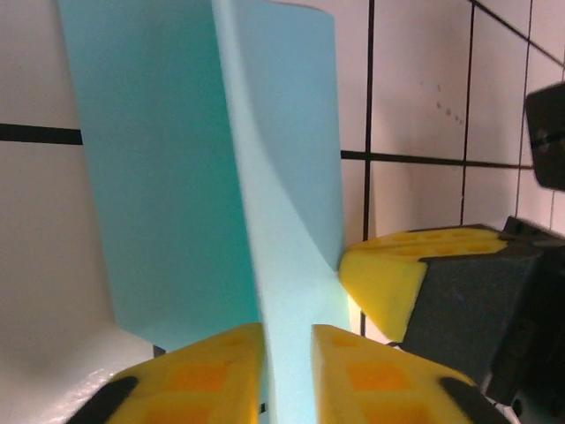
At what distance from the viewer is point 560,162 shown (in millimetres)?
143

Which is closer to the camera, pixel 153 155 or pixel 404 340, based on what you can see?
pixel 153 155

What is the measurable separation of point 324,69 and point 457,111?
4.60 inches

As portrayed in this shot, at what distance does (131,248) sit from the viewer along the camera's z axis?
0.10 metres

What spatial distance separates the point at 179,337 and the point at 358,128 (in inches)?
4.47

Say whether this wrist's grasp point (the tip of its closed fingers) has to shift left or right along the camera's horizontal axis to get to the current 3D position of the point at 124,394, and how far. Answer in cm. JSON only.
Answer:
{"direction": "left", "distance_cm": 2.8}

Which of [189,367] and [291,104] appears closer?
[189,367]

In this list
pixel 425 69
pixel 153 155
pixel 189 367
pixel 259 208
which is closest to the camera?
pixel 189 367

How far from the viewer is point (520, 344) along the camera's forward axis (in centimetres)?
12.2

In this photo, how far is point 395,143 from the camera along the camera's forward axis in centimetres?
17.6

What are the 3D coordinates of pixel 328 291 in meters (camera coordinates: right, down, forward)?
(0.021, 0.034, 0.154)

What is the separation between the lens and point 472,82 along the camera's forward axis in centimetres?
22.3

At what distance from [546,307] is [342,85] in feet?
0.37

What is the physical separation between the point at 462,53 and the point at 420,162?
0.261ft

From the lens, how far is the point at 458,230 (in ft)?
0.52

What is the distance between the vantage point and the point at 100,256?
96 mm

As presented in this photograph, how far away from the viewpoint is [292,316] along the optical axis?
0.14 m

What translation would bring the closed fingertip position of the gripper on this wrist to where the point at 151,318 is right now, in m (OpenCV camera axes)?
(-0.041, -0.002, 0.012)

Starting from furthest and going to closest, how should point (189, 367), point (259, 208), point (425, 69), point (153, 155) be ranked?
point (425, 69) > point (259, 208) > point (153, 155) > point (189, 367)

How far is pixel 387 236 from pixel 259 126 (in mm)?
84

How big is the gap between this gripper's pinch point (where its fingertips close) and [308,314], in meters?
0.06

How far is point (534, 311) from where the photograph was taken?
120 millimetres

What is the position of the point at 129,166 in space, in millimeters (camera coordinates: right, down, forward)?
(-43, -13, 99)

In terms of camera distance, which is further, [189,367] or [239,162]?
[239,162]

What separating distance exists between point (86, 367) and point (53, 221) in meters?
0.04

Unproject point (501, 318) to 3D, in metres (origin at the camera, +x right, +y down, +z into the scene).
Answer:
(0.075, 0.036, 0.118)

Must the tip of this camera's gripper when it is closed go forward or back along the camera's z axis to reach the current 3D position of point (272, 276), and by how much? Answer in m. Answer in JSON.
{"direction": "forward", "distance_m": 0.040}
